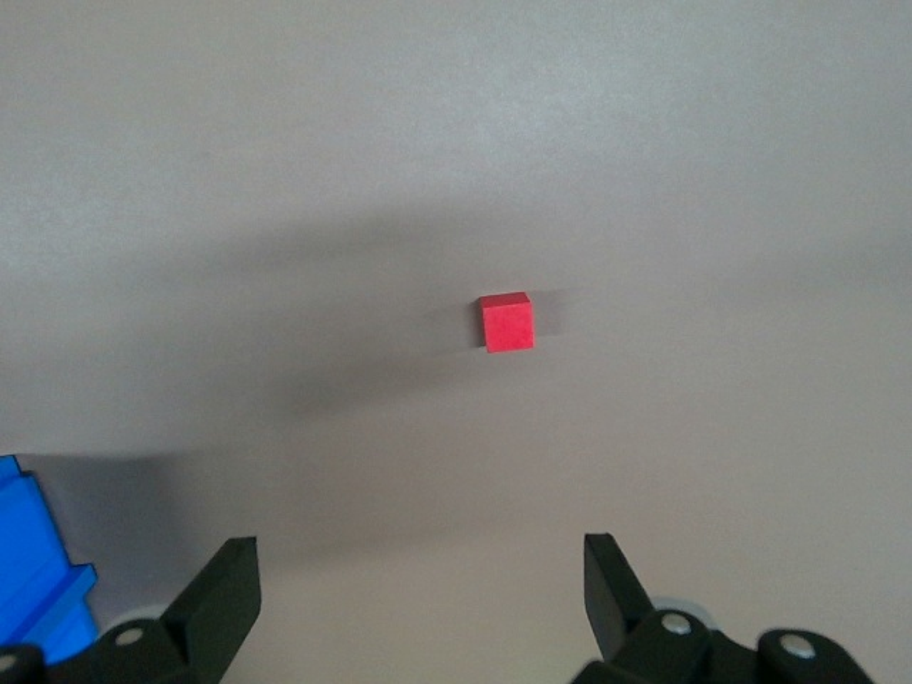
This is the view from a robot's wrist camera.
what in-plane offset gets the end effector aligned with the small red cube at (508,321) in the wrist cam view
=> Move 4.8 cm right and 4.9 cm up.
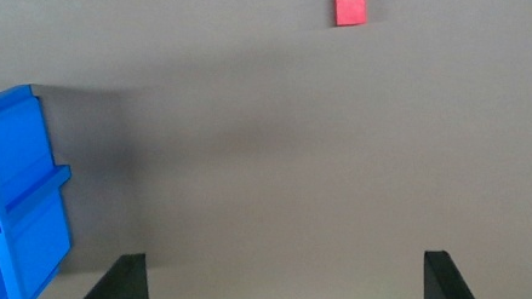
what in-plane offset gets the end effector aligned with the small red cube at (352,4) in the wrist cam view
=> Move 5.6 cm right and 11.6 cm up.
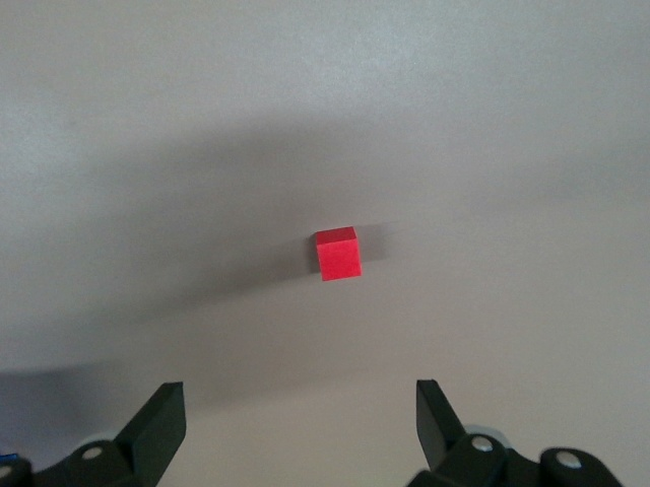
what in-plane offset gets the end effector aligned with the small red cube at (337,246) in the wrist cam view
=> Move 2.1 cm right and 3.9 cm up.
